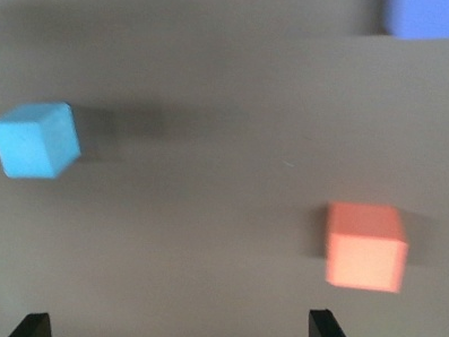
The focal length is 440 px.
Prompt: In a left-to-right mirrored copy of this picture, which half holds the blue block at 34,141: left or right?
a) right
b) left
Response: a

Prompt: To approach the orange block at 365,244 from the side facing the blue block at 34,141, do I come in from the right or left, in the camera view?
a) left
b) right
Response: a

